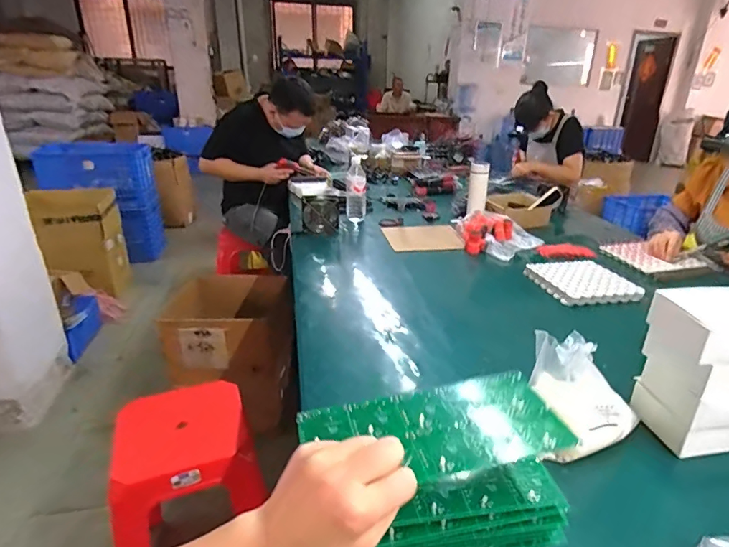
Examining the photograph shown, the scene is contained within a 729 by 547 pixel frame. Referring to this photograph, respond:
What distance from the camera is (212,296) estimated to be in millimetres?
1809

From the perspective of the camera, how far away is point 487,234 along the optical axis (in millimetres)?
1482

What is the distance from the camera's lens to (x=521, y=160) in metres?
2.714

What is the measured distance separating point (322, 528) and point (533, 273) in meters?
1.110

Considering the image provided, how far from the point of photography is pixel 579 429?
615 millimetres

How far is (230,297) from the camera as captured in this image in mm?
1834

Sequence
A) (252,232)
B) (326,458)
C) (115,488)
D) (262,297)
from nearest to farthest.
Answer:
(326,458)
(115,488)
(262,297)
(252,232)

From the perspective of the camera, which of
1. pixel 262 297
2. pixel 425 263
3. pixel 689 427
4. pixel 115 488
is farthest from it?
pixel 262 297

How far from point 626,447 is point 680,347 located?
6.84 inches

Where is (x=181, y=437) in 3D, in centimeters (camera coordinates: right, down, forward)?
(-41.3, 37.2, 103.6)

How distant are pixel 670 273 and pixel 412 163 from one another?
1785mm

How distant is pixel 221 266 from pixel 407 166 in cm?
127.6

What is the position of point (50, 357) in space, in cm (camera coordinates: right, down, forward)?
(-131.4, 35.0, 194.5)

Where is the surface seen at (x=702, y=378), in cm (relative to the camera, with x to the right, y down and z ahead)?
(45.4, 14.1, 57.5)

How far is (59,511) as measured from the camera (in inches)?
58.74

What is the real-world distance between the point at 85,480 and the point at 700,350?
71.02 inches

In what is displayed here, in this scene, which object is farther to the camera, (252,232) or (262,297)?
(252,232)

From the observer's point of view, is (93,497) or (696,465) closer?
(696,465)

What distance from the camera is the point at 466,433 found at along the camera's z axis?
381mm

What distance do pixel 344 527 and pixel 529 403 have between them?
0.222 meters

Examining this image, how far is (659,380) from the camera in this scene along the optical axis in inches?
25.71

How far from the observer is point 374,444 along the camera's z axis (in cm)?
30.6

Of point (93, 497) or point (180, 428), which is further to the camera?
point (93, 497)
